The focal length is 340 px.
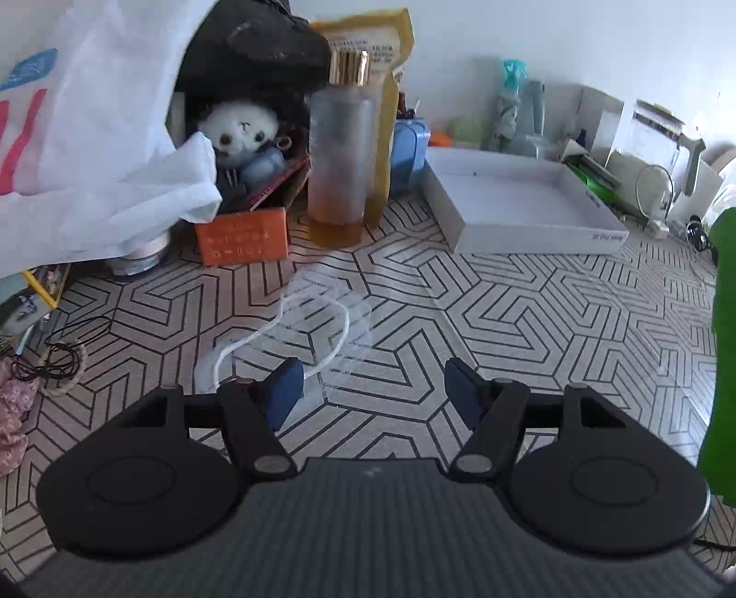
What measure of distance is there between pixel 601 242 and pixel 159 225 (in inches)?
19.54

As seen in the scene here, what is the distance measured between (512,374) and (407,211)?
0.271m

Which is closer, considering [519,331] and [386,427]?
[386,427]

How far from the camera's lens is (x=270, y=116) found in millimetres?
290

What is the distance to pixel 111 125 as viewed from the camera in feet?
0.567

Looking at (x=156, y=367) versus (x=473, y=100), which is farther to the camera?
(x=473, y=100)

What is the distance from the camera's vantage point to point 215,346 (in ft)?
0.762

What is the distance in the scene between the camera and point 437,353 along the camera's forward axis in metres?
0.257

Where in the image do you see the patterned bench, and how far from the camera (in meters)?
(506,313), 0.306 meters

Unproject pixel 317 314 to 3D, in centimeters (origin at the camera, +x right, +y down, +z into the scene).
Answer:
(-4.4, 2.5, 27.5)

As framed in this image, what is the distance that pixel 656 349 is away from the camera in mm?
280

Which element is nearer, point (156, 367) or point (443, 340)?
point (156, 367)

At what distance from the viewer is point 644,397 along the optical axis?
0.227 meters

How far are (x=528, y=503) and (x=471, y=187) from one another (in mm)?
501

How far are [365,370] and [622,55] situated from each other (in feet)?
2.756

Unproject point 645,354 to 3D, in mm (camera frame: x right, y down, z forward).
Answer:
(290, 74, 273)

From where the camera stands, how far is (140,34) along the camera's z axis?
16.8 centimetres

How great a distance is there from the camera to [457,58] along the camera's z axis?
45.3 cm
